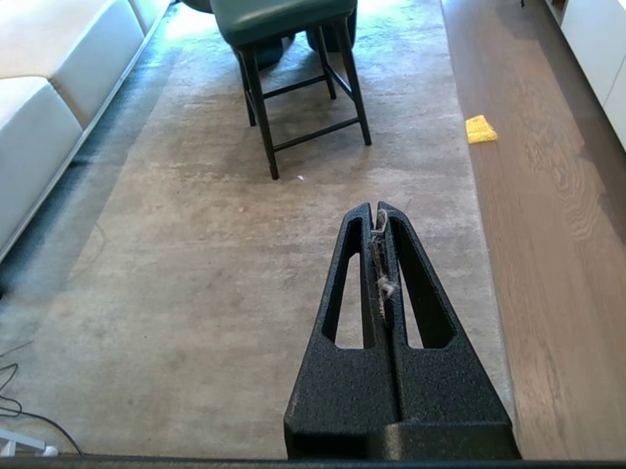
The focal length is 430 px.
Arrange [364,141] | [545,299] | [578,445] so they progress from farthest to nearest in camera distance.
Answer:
[364,141]
[545,299]
[578,445]

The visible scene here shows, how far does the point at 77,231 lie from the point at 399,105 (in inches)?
55.85

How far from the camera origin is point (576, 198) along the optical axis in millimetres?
1384

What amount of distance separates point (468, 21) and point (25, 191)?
7.194ft

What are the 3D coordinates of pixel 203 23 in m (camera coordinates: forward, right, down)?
(2.622, -0.664, -1.291)

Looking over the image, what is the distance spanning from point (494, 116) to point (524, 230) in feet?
1.98

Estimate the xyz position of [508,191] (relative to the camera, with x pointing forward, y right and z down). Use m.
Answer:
(1.455, 0.693, -0.153)

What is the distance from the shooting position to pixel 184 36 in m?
2.60

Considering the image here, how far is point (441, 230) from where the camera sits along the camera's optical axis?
1392 millimetres

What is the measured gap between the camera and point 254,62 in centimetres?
133.7

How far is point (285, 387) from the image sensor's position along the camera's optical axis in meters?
1.17

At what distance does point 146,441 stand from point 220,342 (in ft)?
1.05

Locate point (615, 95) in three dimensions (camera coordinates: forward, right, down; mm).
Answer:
(1383, 1037, -479)

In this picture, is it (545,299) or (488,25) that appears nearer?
(545,299)

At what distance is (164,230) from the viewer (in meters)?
1.62

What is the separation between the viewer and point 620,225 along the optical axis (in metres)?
1.29

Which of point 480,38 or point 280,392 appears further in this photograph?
point 480,38

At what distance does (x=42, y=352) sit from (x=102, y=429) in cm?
37.5

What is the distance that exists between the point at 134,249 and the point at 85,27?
104.7 cm

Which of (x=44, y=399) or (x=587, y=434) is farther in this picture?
(x=44, y=399)

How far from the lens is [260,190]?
5.444 feet

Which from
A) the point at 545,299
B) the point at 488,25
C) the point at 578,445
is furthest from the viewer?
the point at 488,25

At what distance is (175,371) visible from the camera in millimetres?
1253
